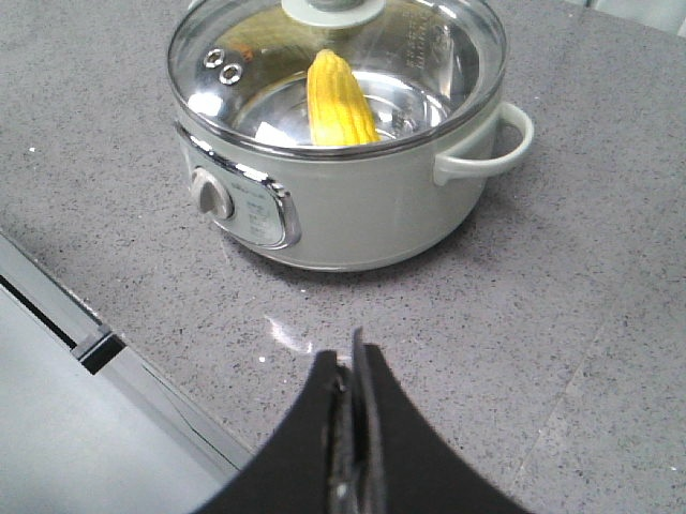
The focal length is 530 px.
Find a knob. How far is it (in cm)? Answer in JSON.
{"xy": [210, 197], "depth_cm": 36.2}
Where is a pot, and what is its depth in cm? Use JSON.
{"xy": [354, 208], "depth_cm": 33.7}
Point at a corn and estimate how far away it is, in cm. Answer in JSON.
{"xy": [341, 120], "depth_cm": 39.4}
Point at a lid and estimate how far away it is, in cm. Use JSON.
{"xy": [424, 59], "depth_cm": 45.0}
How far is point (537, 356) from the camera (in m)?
0.37
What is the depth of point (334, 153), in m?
0.30
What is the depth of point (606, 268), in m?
0.41
